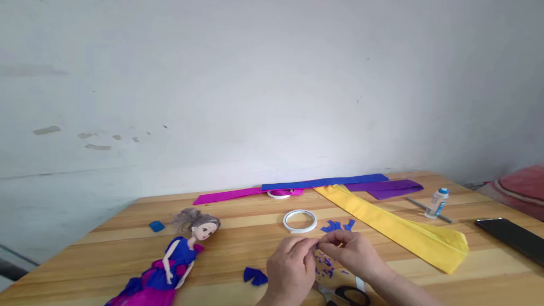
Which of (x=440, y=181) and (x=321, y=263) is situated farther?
(x=440, y=181)

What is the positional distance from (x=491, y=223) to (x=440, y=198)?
0.464 feet

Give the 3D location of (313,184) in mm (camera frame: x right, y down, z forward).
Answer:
(163, 163, 615)

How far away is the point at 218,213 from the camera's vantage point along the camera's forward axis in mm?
536

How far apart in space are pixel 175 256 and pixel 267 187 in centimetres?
36.0

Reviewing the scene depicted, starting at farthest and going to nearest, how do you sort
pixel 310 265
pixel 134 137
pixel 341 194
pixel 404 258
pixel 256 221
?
pixel 134 137 > pixel 341 194 > pixel 256 221 > pixel 404 258 > pixel 310 265

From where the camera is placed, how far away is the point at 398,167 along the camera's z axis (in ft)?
2.108

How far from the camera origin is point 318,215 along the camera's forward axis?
444 millimetres

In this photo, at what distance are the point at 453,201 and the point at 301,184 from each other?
0.489 meters

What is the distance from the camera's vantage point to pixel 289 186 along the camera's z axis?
2.031ft

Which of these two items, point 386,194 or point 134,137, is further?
point 134,137

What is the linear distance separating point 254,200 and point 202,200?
0.647ft

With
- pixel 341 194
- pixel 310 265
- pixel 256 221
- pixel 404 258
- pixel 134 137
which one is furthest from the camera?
pixel 134 137

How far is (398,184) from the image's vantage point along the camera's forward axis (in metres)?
0.518

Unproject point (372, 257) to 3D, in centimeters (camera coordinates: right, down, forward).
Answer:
(14.7, 20.6, 20.7)

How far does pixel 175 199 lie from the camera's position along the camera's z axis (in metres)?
0.665

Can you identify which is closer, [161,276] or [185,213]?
[161,276]

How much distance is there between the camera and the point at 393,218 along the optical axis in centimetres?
37.9

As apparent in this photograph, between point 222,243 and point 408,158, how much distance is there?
0.778 metres

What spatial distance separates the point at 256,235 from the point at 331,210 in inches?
9.00

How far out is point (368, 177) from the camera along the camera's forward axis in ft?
1.988

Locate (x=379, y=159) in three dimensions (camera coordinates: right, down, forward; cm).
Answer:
(45.0, 3.8, 63.8)

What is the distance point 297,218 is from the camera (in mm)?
441
